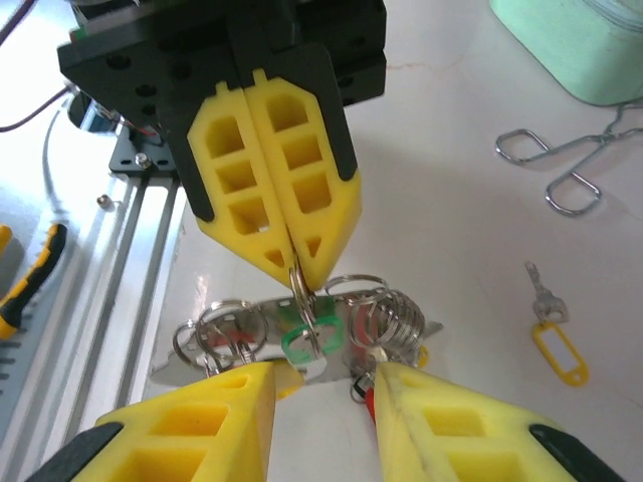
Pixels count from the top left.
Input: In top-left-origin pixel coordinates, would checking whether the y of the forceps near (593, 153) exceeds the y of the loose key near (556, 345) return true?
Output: no
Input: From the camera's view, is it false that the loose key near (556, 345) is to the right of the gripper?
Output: no
